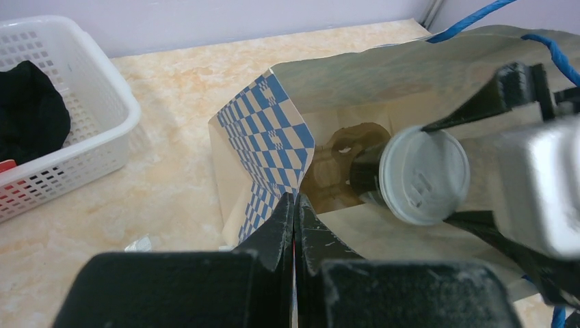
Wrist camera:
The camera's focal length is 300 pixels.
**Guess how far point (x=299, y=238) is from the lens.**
92 millimetres

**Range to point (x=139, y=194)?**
396 millimetres

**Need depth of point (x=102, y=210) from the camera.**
375 millimetres

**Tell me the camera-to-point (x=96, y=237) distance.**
354 millimetres

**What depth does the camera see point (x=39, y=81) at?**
402 millimetres

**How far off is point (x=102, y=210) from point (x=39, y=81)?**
204 millimetres

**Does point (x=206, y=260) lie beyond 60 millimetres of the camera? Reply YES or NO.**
NO

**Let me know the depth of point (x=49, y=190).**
345 millimetres

